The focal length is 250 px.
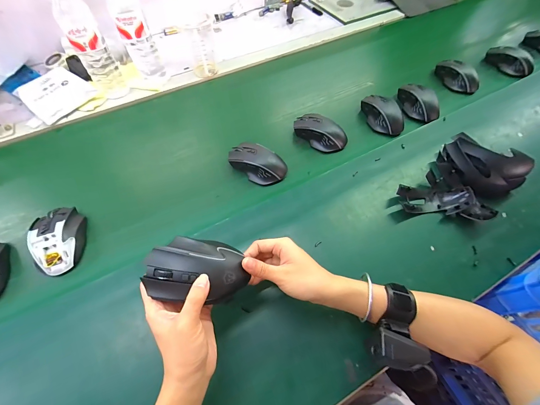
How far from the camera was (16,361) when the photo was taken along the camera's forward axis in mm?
333

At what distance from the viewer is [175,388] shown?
0.234 m

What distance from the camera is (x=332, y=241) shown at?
1.334 ft

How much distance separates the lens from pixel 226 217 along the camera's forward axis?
43.6 cm

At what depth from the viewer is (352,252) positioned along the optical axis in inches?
15.76

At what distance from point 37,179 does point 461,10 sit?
1.461 m

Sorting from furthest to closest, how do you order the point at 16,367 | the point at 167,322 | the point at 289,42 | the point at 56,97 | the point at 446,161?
the point at 289,42, the point at 56,97, the point at 446,161, the point at 16,367, the point at 167,322

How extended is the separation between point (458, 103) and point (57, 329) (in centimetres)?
90.1

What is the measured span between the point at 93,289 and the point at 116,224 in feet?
1.567

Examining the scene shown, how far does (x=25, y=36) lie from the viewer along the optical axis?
625mm

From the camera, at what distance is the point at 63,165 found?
0.678 m

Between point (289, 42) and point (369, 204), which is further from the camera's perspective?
point (289, 42)

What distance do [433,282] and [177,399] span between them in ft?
1.205

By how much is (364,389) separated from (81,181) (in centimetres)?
85.4

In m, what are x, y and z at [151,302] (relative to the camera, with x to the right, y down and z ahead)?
(-0.131, 0.110, 0.274)

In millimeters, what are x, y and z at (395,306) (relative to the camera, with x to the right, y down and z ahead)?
(149, 124, 294)

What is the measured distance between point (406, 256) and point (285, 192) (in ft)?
0.740

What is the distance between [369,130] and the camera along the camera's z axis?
56.5 centimetres

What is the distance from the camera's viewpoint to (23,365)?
33.1 centimetres

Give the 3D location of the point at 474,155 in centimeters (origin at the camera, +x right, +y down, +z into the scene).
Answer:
(35.4, -8.2, 42.8)

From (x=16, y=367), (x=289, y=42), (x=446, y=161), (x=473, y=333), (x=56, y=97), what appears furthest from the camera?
(x=289, y=42)

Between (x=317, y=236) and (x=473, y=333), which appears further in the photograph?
(x=317, y=236)
